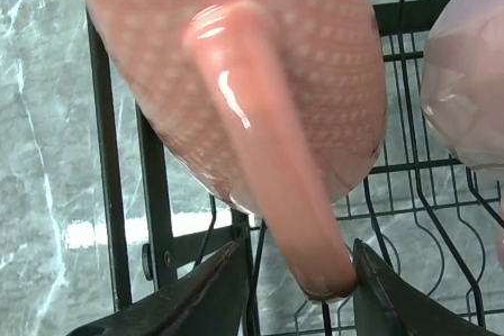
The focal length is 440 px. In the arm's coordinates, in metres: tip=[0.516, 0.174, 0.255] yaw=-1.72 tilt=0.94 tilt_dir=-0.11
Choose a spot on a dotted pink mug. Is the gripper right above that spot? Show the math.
Dotted pink mug: at (281, 55)
Going straight down, the gripper lands at: (296, 253)
Error right in the image ≈ 0.001 m
Error up in the image ≈ 0.047 m
Image right, in the arm's axes = (cos(yaw), sin(yaw)) = (cos(-1.72), sin(-1.72)) = (-0.149, -0.989)
Image up, in the arm's axes = (-sin(yaw), cos(yaw)) = (0.989, -0.149)
Move = error right · image right + error up · image up = 0.001 · (-0.149, -0.989) + 0.047 · (0.989, -0.149) = (0.046, -0.008) m
Goal = tip + move = (0.516, 0.174) + (0.046, -0.008) = (0.562, 0.166) m
Length of the move = √(0.046² + (-0.008)²) = 0.047 m
Lined up (within 0.02 m)? 0.047 ≥ 0.02, so no
